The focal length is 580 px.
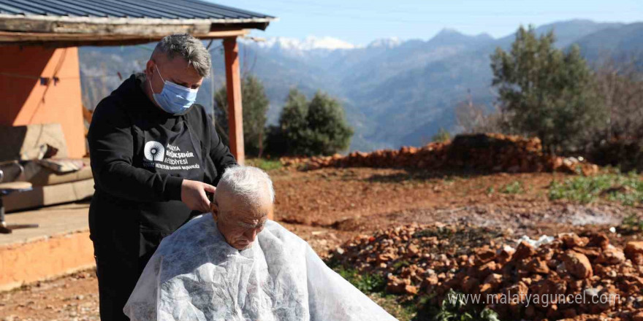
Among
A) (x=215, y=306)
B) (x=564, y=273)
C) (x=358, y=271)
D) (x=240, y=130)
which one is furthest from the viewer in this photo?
(x=240, y=130)

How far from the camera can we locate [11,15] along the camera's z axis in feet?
17.3

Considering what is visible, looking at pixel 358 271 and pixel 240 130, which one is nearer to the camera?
pixel 358 271

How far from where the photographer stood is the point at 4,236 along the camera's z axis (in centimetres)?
544

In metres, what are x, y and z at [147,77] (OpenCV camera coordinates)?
(-0.68, -0.32, 2.28)

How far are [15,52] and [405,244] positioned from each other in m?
6.26

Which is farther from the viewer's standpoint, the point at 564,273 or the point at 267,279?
the point at 564,273

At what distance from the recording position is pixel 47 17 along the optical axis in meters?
5.55

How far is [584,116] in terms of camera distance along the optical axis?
14.7 meters

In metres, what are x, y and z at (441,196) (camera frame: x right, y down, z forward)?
(2.13, 0.64, 10.32)

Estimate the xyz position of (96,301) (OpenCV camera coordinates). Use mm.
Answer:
(-1915, 1205, 4973)

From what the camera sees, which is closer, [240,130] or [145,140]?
[145,140]

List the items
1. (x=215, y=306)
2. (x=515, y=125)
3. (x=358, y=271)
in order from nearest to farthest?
(x=215, y=306), (x=358, y=271), (x=515, y=125)

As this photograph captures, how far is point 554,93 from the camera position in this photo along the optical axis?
590 inches

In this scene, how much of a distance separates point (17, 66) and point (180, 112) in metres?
7.24

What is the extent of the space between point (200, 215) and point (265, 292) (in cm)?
39

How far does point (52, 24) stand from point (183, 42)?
4.08 metres

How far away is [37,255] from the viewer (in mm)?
5441

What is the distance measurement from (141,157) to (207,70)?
42 centimetres

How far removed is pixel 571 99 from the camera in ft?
48.6

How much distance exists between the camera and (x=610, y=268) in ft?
13.7

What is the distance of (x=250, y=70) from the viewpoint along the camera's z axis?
17156 millimetres

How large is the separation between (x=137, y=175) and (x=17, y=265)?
3.94m
